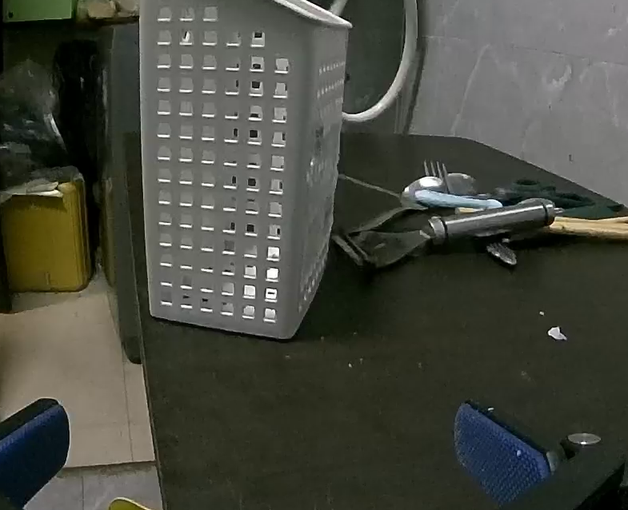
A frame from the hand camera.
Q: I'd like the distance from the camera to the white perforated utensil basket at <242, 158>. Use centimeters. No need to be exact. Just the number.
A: 25
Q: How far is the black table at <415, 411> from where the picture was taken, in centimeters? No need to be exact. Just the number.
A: 23
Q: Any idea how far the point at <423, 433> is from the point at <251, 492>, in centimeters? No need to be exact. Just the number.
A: 7
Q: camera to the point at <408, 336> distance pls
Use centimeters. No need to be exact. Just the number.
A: 29
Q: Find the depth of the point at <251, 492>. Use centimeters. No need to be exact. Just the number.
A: 18
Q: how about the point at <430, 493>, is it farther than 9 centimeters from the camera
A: Yep
